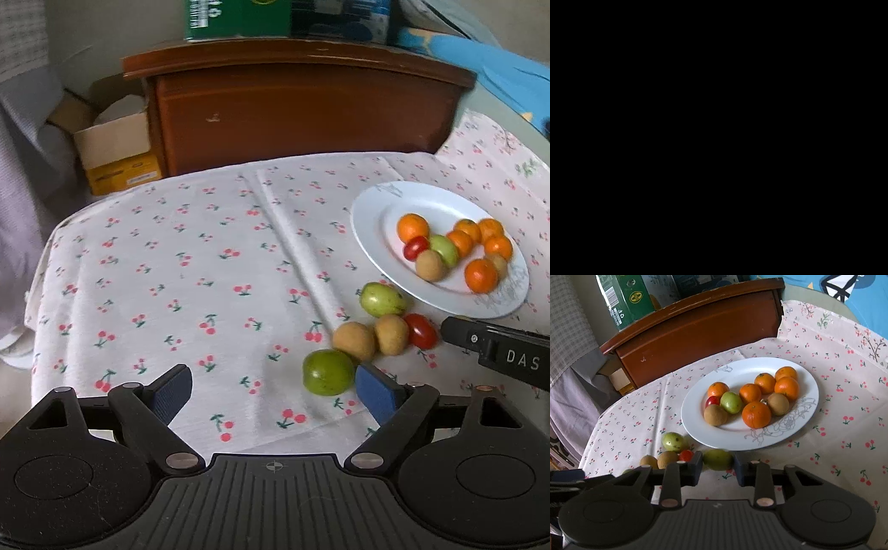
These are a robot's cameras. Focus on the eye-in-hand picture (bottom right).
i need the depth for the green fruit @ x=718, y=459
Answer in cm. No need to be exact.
13
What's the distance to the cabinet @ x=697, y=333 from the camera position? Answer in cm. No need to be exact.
36
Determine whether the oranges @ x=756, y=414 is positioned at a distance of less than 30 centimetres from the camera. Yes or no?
yes
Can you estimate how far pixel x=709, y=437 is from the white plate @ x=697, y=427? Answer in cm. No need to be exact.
3
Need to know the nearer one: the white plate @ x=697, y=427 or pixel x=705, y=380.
white plate @ x=697, y=427
